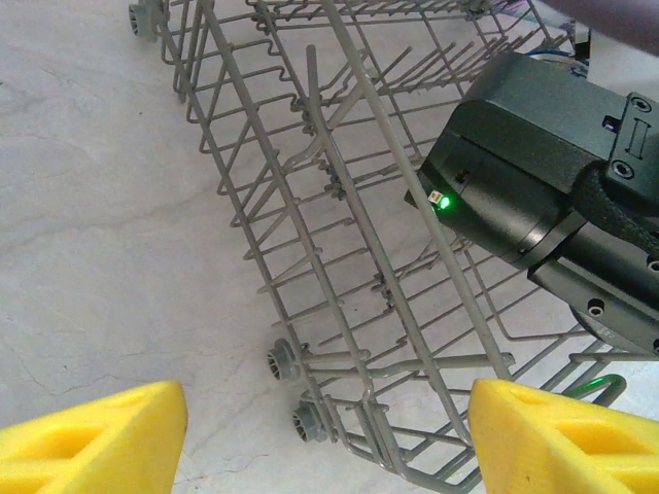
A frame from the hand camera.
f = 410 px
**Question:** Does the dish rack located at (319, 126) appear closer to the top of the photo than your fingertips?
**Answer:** Yes

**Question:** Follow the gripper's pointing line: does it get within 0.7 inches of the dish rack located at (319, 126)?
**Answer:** No

